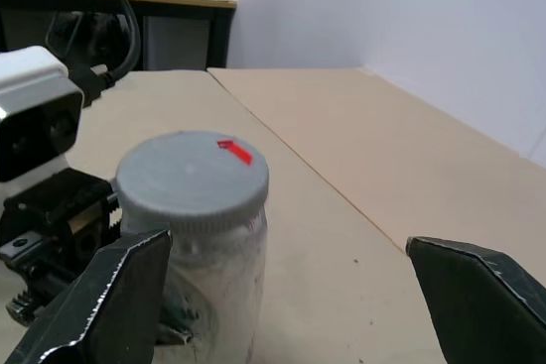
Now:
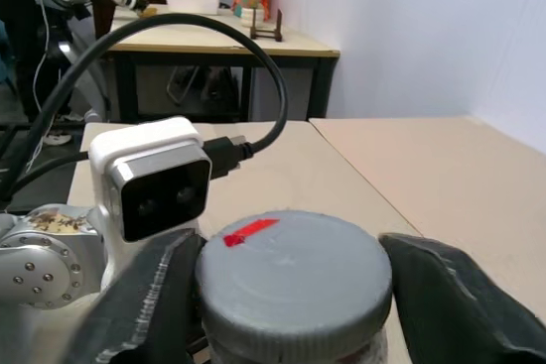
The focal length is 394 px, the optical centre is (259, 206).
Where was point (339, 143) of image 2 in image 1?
[238, 92]
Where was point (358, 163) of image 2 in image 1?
[259, 111]
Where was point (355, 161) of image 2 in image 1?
[255, 109]
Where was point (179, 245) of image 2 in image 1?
on the gripper
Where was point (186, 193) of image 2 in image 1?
moved
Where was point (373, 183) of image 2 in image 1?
[274, 131]
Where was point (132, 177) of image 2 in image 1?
moved
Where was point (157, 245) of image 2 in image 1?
on the gripper
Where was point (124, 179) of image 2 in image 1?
moved
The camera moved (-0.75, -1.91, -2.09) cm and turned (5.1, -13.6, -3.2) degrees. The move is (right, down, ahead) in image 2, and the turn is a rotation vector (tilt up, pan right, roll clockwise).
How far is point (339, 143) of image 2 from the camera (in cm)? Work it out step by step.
In image 1: (238, 92)
Lens distortion: small
With the camera's turn undone = (238, 92) rotated by (-5.1, 13.6, 3.2) degrees = (337, 129)
Disparity in y = 129 - 143 = -14 px
Pixels from centre = 129 - 206 = -77 px
Depth = (focal length · move down - pixels from centre · move ahead) / disparity = (394 · (-1.91) - (-77) · (-2.09)) / (-14) = (-752.54 - 160.93) / (-14) = -913.47 / (-14) = 65.2 cm
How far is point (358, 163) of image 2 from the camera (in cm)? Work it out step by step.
In image 1: (259, 111)
Lens distortion: small
With the camera's turn undone = (259, 111) rotated by (-5.1, 13.6, 3.2) degrees = (358, 148)
Disparity in y = 148 - 163 = -15 px
Pixels from centre = 148 - 206 = -58 px
Depth = (focal length · move down - pixels from centre · move ahead) / disparity = (394 · (-1.91) - (-58) · (-2.09)) / (-15) = (-752.54 - 121.22) / (-15) = -873.76 / (-15) = 58.3 cm
